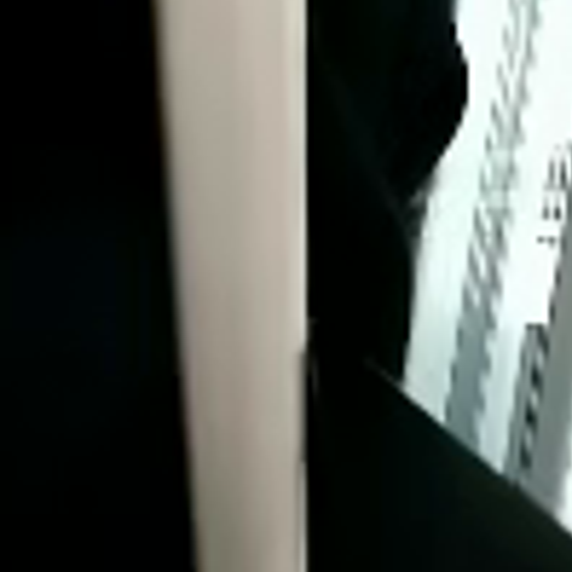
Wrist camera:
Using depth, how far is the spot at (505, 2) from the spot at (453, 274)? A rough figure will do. 3 inches
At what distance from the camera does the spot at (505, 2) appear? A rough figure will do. 13 inches
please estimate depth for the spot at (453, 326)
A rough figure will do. 13 inches
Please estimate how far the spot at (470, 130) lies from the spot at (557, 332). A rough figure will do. 2 inches
